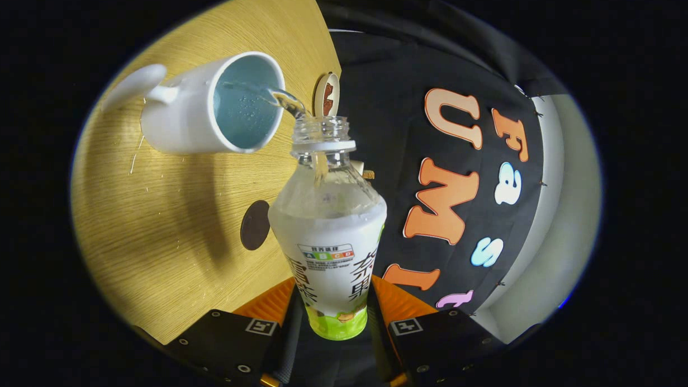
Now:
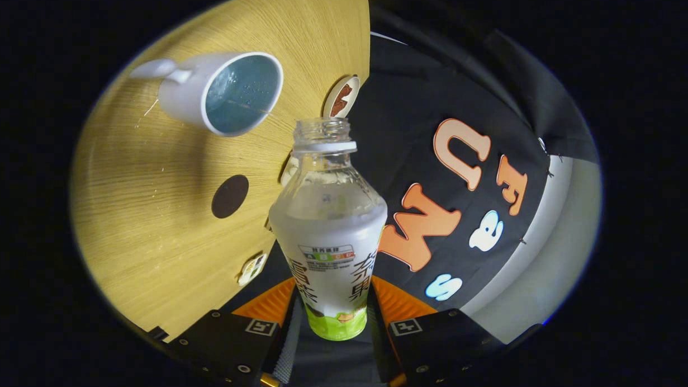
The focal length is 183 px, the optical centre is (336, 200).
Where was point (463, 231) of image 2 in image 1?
[486, 191]
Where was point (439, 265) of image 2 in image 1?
[475, 231]
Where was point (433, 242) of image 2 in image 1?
[462, 209]
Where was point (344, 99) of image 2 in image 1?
[329, 98]
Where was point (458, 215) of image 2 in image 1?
[476, 176]
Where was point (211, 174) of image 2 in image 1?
[231, 207]
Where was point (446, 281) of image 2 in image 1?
[487, 245]
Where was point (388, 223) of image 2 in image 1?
[412, 206]
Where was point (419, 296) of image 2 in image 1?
[467, 266]
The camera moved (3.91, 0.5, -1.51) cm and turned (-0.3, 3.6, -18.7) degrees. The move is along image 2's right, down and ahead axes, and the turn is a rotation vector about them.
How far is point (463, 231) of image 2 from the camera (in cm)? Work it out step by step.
Same point in image 1: (486, 191)
Lens distortion: too large to triangulate
Depth ≈ 70.0 cm
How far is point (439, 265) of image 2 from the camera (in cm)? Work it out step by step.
Same point in image 1: (475, 231)
Lens distortion: too large to triangulate
Depth ≈ 72.8 cm
